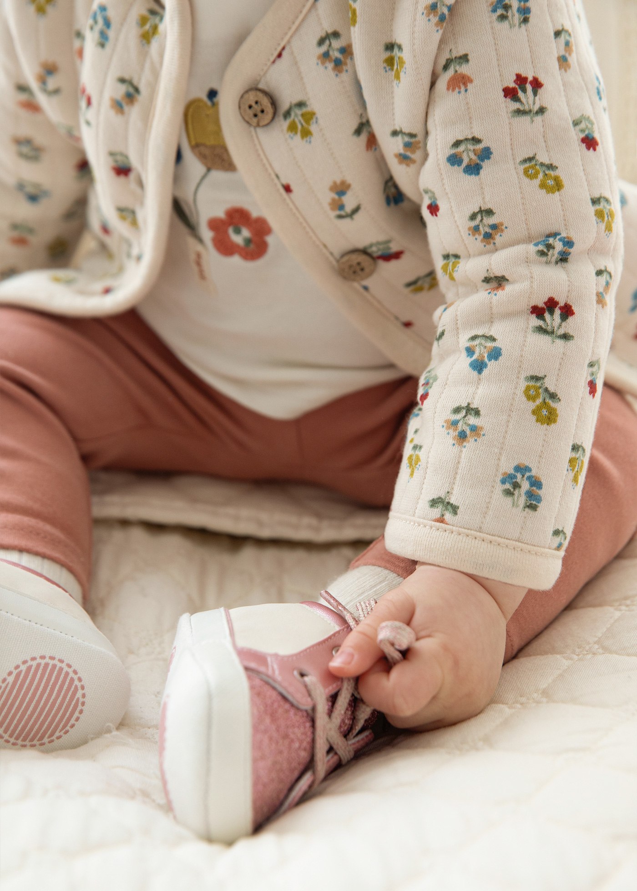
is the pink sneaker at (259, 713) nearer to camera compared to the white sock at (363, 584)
yes
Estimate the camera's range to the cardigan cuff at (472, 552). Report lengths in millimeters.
445 millimeters from the camera.
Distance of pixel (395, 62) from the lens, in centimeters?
Roughly 48.2 centimeters.
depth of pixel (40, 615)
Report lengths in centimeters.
It's 45.7 centimeters away.
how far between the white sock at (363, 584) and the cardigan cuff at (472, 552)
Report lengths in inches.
It's about 2.2 inches.
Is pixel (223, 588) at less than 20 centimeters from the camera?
no
